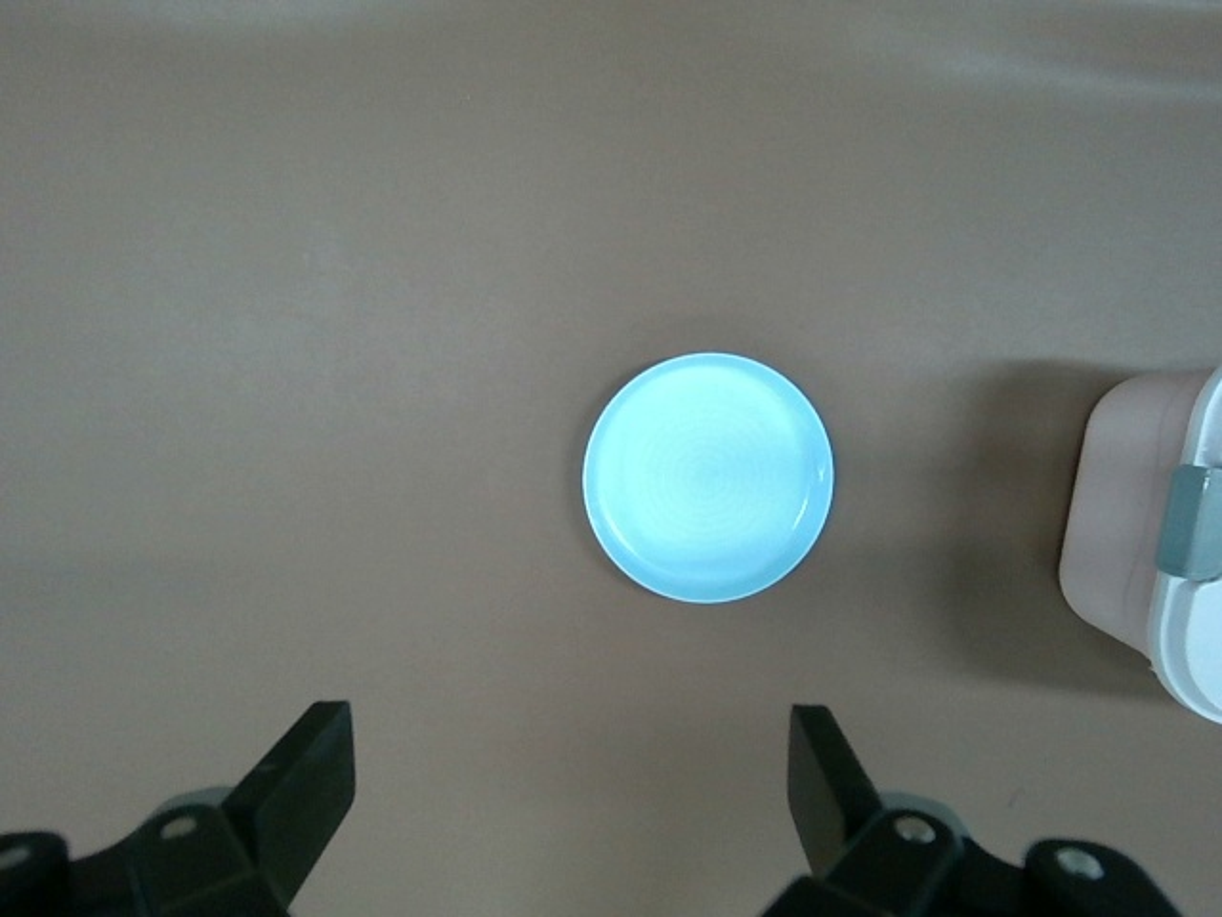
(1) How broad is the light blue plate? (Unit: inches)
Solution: About 7.3 inches
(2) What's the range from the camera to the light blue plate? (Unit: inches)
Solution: About 22.2 inches
